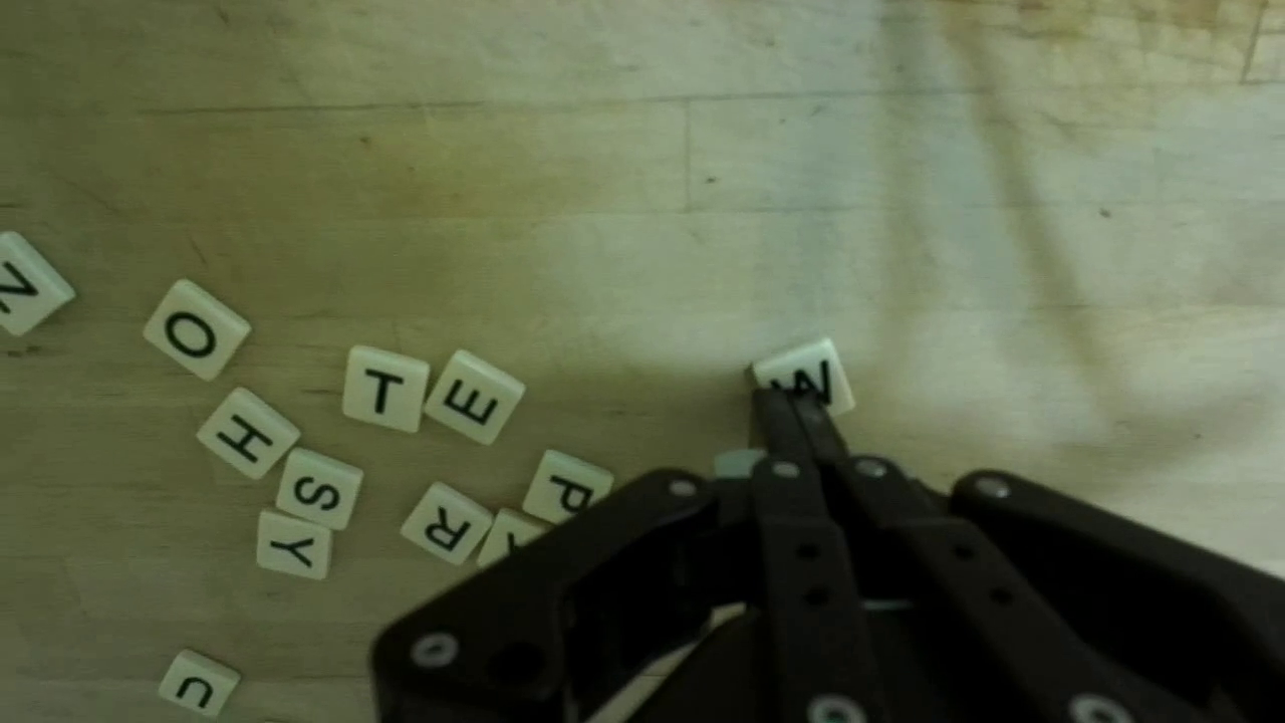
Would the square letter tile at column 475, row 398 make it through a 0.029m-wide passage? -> Yep
